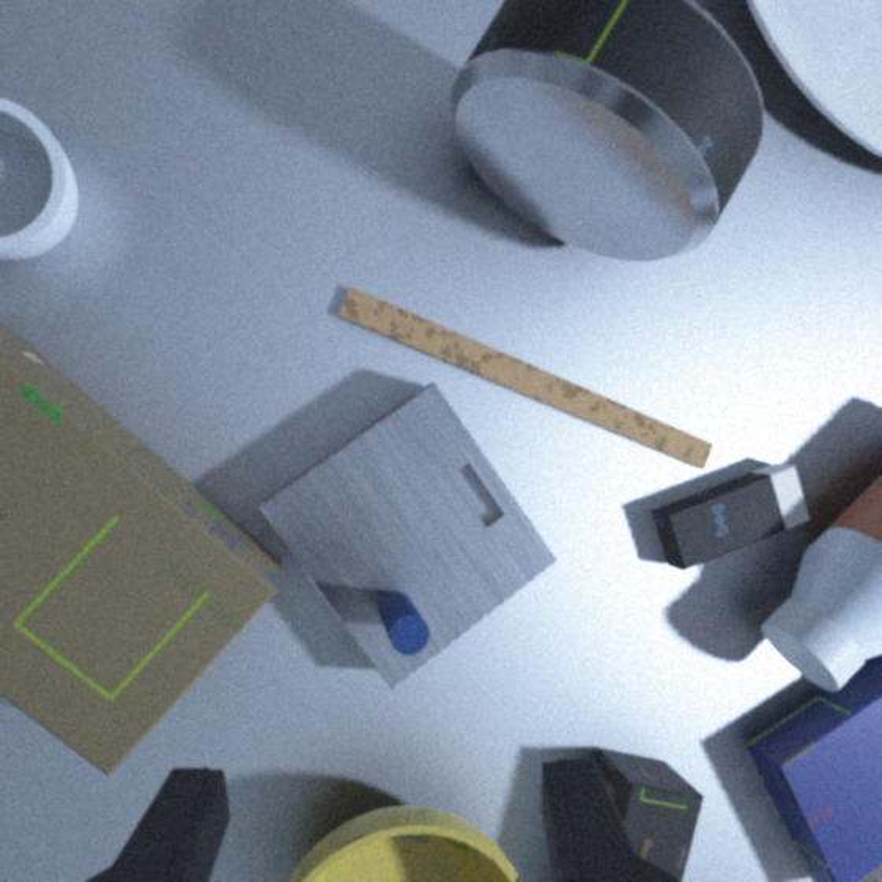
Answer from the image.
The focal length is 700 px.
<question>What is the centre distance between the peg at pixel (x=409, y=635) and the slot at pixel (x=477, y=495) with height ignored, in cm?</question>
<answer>4.4</answer>
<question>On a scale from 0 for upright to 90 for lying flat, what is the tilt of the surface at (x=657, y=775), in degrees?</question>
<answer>0</answer>
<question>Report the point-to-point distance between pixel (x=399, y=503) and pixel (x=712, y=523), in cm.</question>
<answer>11.3</answer>
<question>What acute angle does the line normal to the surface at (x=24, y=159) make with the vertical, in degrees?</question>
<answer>0</answer>
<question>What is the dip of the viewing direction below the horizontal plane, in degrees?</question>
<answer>79</answer>
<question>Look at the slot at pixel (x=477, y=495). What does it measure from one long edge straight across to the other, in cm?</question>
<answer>0.7</answer>
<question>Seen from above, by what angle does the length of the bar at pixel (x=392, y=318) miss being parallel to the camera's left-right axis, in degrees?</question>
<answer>21</answer>
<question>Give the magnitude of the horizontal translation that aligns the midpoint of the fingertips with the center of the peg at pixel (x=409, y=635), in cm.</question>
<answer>1.7</answer>
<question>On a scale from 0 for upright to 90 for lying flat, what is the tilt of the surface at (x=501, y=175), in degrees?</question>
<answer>0</answer>
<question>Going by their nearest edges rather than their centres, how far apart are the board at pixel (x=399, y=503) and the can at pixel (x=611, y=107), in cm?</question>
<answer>6.7</answer>
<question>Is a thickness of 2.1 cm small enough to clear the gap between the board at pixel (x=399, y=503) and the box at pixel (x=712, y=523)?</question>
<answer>Yes.</answer>
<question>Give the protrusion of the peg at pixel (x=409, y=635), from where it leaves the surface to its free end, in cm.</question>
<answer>2.9</answer>
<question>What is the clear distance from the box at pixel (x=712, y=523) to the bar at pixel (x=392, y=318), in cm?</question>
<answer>0.8</answer>
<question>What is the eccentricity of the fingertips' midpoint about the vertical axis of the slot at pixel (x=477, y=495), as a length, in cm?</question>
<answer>5.5</answer>
